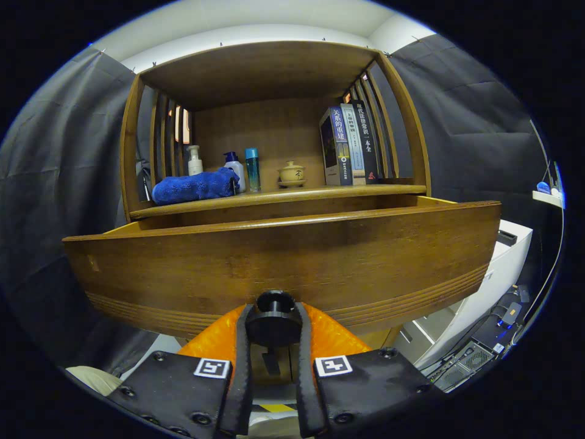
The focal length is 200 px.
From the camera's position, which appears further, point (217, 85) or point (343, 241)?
point (217, 85)

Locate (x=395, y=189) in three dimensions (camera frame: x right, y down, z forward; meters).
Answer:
(0.171, -0.057, 0.298)

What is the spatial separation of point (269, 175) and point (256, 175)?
0.08 metres

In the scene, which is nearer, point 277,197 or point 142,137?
point 277,197

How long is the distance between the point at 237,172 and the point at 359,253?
50.2 centimetres

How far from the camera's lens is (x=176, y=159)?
18.75 inches

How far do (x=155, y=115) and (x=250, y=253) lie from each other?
484mm

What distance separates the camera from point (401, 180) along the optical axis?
375 millimetres

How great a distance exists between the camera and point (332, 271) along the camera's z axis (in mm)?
140

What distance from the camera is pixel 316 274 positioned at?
139mm

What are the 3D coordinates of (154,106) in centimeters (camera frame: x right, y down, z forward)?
(-33.4, -33.6, 32.9)

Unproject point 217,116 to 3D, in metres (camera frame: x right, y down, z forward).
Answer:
(-0.254, -0.420, 0.579)

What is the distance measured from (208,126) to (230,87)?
19.4 cm

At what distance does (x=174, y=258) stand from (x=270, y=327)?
0.298ft

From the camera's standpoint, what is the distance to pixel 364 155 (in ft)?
1.52

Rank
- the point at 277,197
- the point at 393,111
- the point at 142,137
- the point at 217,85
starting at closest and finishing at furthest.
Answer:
the point at 277,197 < the point at 217,85 < the point at 393,111 < the point at 142,137

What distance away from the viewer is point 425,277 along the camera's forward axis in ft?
0.49

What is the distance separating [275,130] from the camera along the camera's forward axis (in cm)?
60.9

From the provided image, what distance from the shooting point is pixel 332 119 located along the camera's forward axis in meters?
0.45

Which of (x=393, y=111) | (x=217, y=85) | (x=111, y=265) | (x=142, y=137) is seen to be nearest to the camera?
(x=111, y=265)

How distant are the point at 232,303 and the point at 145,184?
4.099 ft

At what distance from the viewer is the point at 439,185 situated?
3.065 ft

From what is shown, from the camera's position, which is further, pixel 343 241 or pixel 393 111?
pixel 393 111
